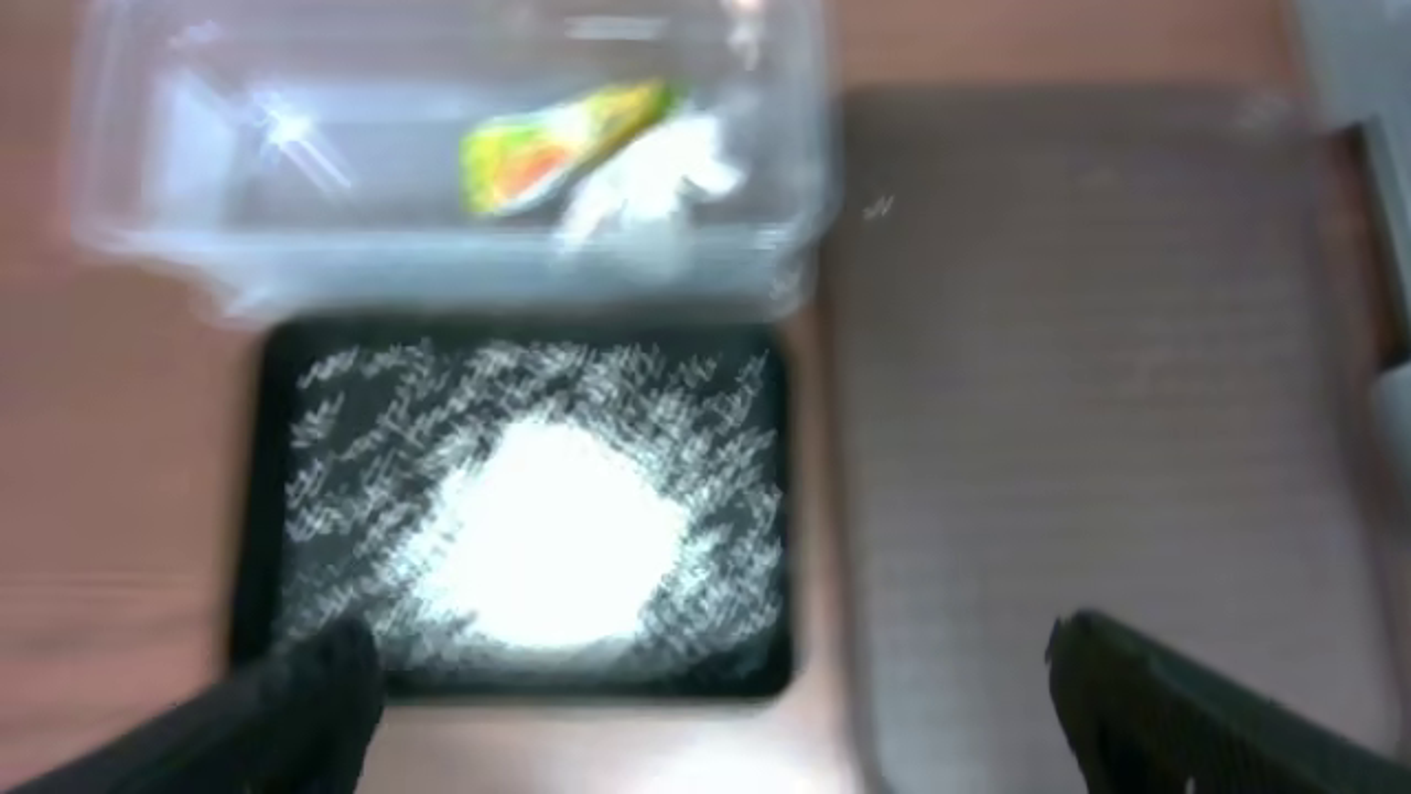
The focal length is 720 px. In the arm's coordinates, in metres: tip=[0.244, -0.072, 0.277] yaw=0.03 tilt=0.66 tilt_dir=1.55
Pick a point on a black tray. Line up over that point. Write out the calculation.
Black tray: pixel (620, 417)
Going straight down, the gripper lands at: (686, 574)
Gap right in the image ≈ -0.037 m
Gap up in the image ≈ 0.082 m
Image right, in the arm's axes = (cos(yaw), sin(yaw)) = (cos(0.03), sin(0.03)) = (1.000, 0.030)
Image up, in the arm's axes = (-sin(yaw), cos(yaw)) = (-0.030, 1.000)
Move = gap right * image right + gap up * image up = -0.037 * (1.000, 0.030) + 0.082 * (-0.030, 1.000) = (-0.039, 0.081) m
Goal = tip + move = (0.244, -0.072) + (-0.039, 0.081) = (0.205, 0.009) m
Distance to move = sqrt((-0.039)^2 + 0.081^2) = 0.090 m
Lined up already (within 0.02 m)? 0.090 >= 0.02, so no
